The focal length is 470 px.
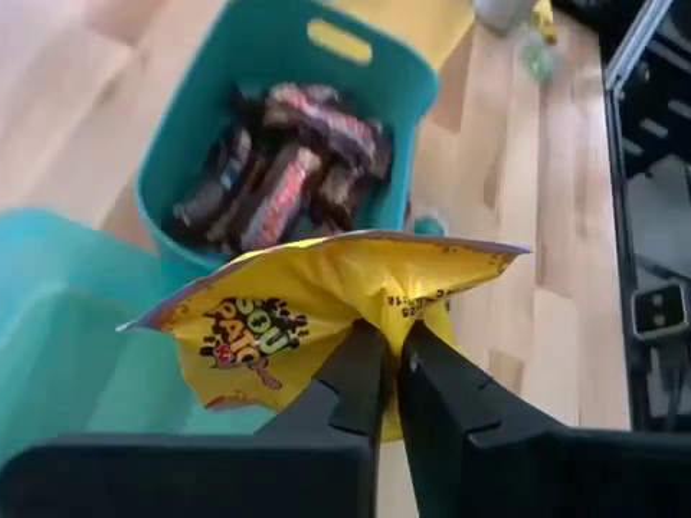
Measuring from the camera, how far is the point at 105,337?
249 mm

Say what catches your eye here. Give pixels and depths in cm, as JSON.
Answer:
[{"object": "yellow candy packet", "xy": [315, 311], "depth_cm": 10.9}]

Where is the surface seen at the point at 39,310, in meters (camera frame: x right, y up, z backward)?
(-0.160, -0.027, -0.242)

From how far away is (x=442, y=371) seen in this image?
77 mm

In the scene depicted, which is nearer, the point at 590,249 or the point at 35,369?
the point at 35,369

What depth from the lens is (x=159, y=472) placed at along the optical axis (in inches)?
1.37

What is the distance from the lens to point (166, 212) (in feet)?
0.839

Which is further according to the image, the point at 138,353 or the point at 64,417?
the point at 138,353

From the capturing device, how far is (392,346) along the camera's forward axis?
0.091 metres

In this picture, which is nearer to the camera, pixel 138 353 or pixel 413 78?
pixel 138 353

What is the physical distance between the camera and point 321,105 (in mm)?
313

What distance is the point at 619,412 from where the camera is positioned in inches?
14.14

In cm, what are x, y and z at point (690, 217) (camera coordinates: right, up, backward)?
(167.2, 19.9, -223.1)

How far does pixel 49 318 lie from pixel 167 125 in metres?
0.119

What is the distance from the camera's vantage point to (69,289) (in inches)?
9.86

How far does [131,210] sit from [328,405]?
258 mm

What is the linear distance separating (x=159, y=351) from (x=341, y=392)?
8.46 inches

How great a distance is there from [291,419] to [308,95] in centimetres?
28.5
